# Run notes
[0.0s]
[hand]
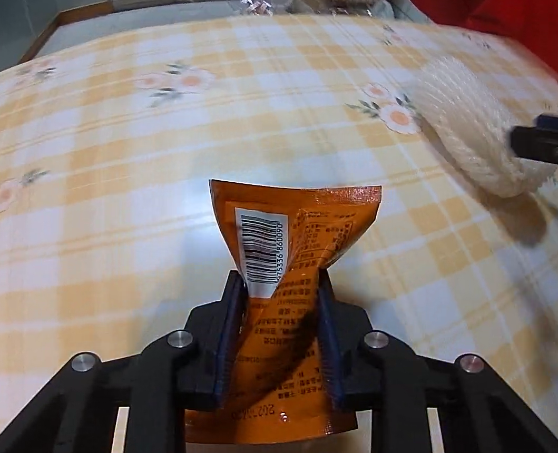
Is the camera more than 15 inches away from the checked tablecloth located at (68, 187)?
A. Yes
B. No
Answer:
B
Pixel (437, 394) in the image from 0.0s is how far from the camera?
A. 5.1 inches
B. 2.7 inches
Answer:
B
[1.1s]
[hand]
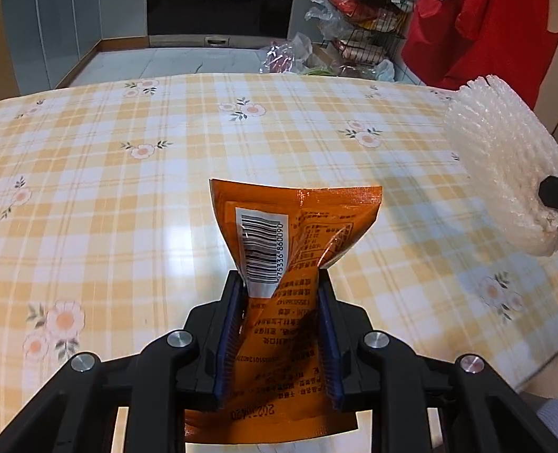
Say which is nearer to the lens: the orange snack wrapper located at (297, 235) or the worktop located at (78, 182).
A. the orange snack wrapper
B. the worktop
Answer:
A
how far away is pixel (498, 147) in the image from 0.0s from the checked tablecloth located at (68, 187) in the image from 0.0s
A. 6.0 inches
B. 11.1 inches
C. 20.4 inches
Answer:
B
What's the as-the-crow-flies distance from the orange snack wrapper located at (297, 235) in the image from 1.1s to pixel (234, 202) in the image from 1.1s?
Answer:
1.0 inches
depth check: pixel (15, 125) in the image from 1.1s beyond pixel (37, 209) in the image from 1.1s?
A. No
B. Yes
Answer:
B
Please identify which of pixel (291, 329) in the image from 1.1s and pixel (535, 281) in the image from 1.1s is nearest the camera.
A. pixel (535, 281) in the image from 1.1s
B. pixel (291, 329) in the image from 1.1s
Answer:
B
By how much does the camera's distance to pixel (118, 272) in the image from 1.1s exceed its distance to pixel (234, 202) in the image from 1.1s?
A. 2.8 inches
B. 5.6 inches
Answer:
B
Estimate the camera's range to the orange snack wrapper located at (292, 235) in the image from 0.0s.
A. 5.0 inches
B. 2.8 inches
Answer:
A
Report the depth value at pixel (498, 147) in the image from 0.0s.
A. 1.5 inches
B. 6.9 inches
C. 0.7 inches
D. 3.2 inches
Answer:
B
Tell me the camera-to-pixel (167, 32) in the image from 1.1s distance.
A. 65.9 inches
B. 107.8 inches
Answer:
A
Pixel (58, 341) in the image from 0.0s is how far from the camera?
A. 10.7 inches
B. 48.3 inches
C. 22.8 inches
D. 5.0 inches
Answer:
D
